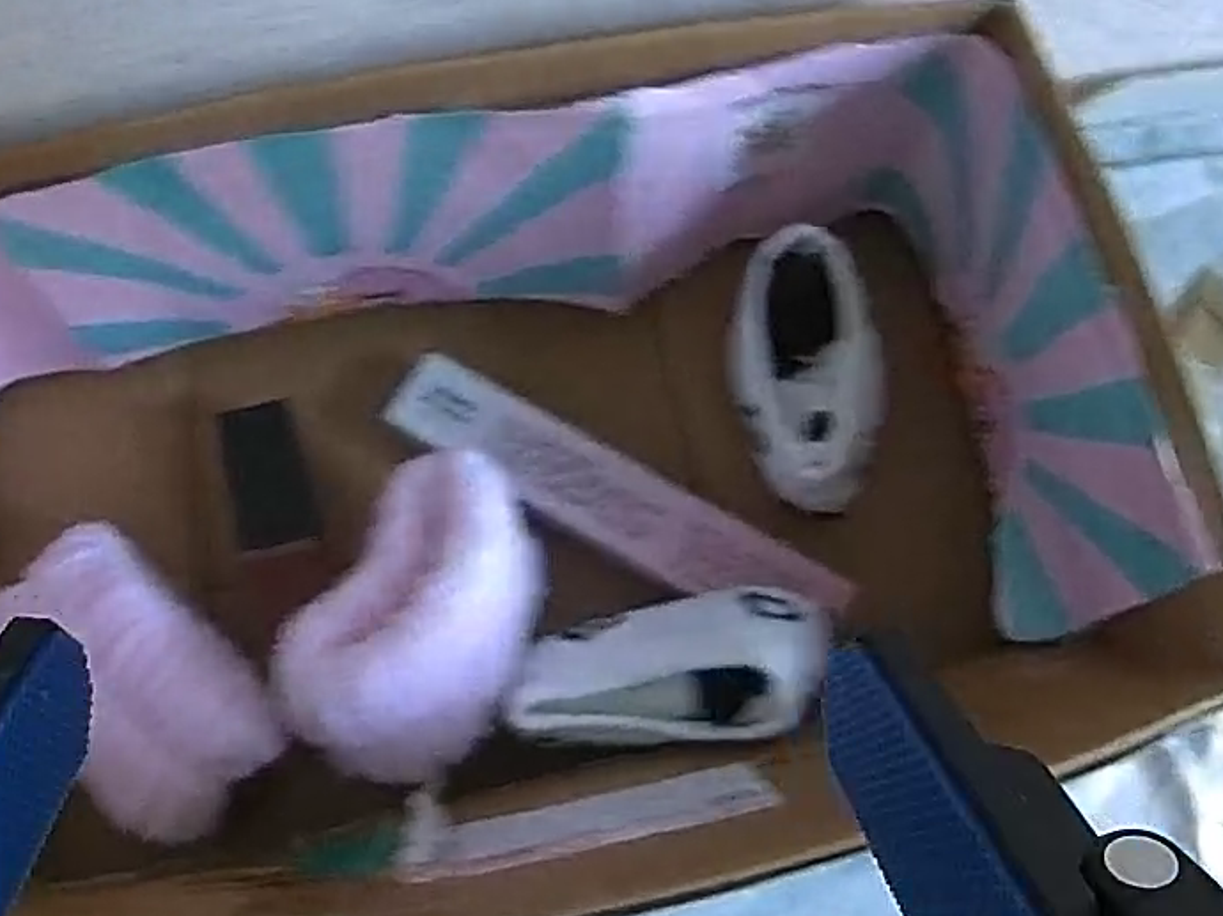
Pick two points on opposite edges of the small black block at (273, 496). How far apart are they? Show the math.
Real span ≈ 4.6 cm
Edge pixels: (255, 404), (283, 547)
Span in pixels = √((283 − 255)² + (547 − 404)²) = 146 px
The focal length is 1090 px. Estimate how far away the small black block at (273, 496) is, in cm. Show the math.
Depth = focal length × real span / span in pixels = 1090 × 4.6 / 146 = 34.3 cm
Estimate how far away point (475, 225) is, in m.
0.302
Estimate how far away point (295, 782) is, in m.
0.305
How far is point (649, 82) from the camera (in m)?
0.261
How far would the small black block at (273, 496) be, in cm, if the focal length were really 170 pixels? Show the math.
Depth = focal length × real span / span in pixels = 170 × 4.6 / 146 = 5.4 cm
